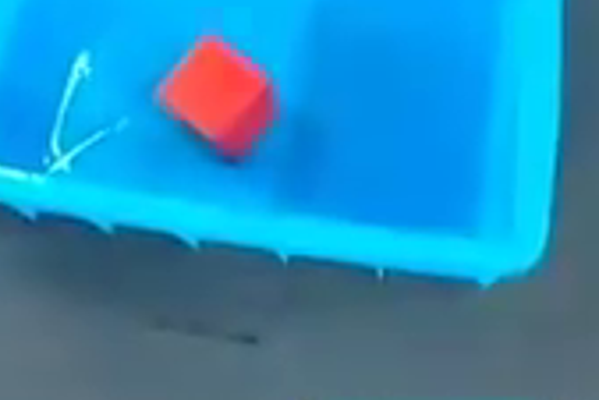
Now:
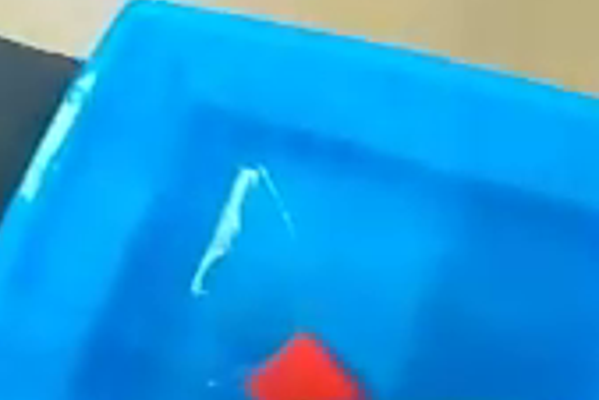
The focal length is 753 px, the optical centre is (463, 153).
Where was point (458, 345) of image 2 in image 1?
[351, 47]
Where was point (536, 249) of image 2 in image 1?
out of view
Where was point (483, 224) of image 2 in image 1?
out of view
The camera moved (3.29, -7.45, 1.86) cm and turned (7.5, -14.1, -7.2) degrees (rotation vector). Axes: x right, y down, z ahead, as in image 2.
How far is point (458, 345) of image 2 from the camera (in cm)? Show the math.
In image 1: (351, 47)
Lens distortion: small
With the camera's turn undone = (351, 47) rotated by (-7.5, 14.1, 7.2) degrees = (545, 145)
Parallax in y = 145 - 345 = -200 px
Pixels from centre = 145 - 153 = -8 px
Depth = (focal length * move down - pixels from centre * move ahead) / parallax = (753 * (-7.45) - (-8) * 1.86) / (-200) = (-5609.85 - (-14.88)) / (-200) = -5594.97 / (-200) = 28.0 cm
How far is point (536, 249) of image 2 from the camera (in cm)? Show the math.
In image 1: out of view, so can't triangulate
Estimated depth ≈ 28.4 cm
